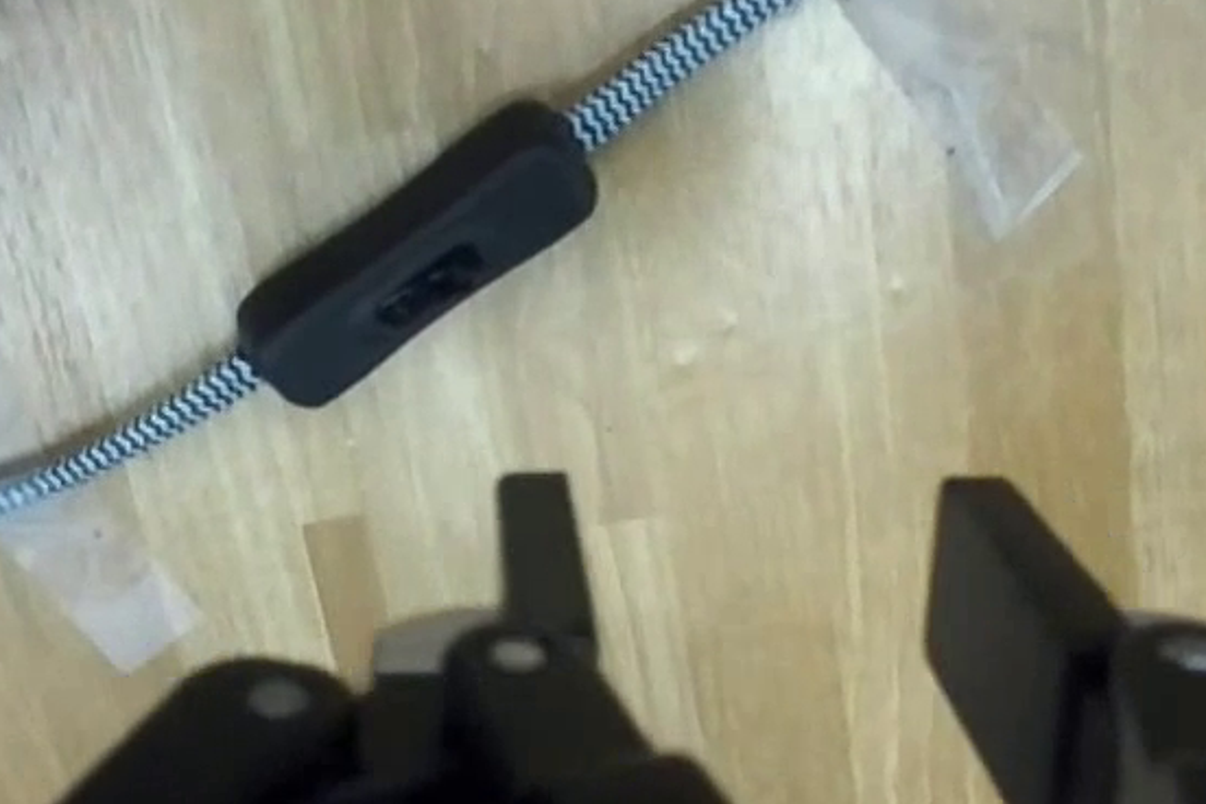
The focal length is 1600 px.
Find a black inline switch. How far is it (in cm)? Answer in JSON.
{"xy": [492, 202], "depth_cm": 23.3}
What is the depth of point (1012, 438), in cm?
26.8
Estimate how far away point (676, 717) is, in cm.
28.4
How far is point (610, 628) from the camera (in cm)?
27.7
